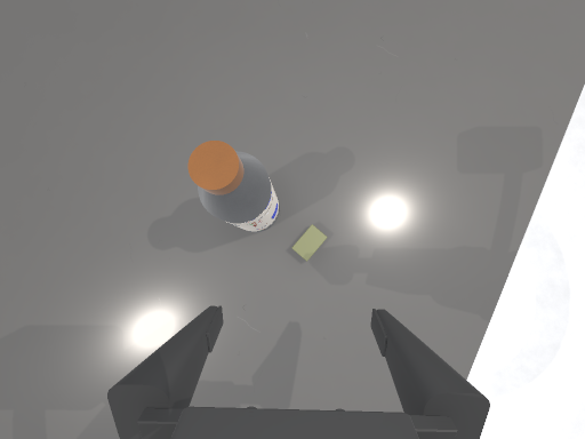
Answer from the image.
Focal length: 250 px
From the viewpoint of this photo, the block at (309, 242) is 27.4 centimeters away.
The estimated distance from the block at (309, 242) to the bottle at (224, 176) is 14.9 centimeters.
Between the bottle at (224, 176) and the spot at pixel (392, 298), the greater distance from the camera belongs to the spot at pixel (392, 298).
The spot at pixel (353, 132) lies at roughly 30.4 centimeters from the camera.
From where the picture was taken, the spot at pixel (73, 337) is about 28.1 centimeters away.
From the spot at pixel (102, 246) to the spot at pixel (73, 337) it is 10.4 centimeters.
